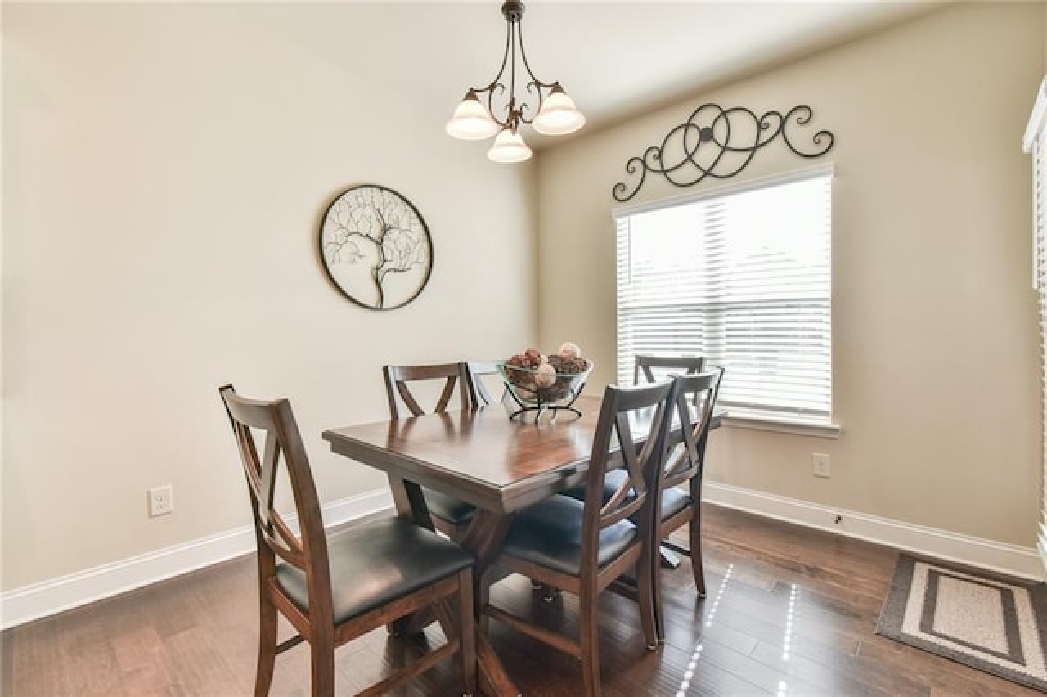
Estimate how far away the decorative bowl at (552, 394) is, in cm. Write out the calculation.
Edges: (497, 366), (593, 367)
Real size ~ 36.9 cm
Size in the image = sqrt((593 - 497)**2 + (367 - 366)**2) = 96 px
Focal length ~ 490 px
Distance from the camera = focal length * real size / size in the image = 490 * 36.9 / 96 = 188.3 cm
